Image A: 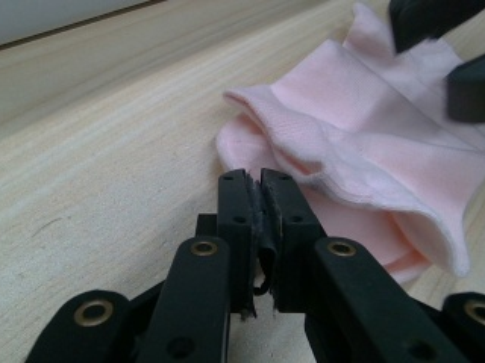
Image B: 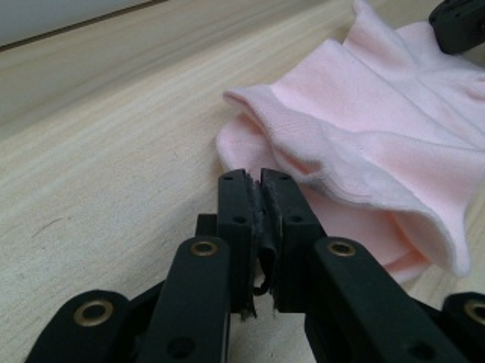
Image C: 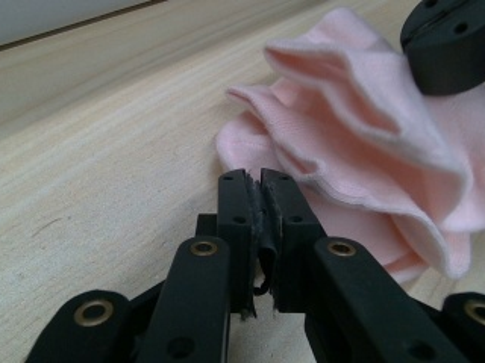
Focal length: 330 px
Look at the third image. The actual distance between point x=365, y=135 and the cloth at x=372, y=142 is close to 0.3 cm.
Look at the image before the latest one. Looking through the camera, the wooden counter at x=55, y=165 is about 11.0 cm away.
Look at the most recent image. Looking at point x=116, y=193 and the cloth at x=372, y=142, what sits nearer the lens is the cloth at x=372, y=142.
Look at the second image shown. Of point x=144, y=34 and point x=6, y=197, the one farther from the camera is point x=144, y=34.
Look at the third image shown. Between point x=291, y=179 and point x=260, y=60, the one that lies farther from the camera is point x=260, y=60.
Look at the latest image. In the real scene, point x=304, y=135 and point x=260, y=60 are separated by 7.8 cm, point to point.
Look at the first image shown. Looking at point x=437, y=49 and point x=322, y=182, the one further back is point x=437, y=49.
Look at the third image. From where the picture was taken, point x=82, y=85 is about 13.0 cm away.
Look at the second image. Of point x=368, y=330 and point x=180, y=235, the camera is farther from point x=180, y=235.
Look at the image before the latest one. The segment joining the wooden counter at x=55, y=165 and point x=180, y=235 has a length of 5.0 cm.
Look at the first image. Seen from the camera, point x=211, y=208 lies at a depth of 11.6 cm.
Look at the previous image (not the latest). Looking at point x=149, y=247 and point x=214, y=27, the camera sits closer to point x=149, y=247.
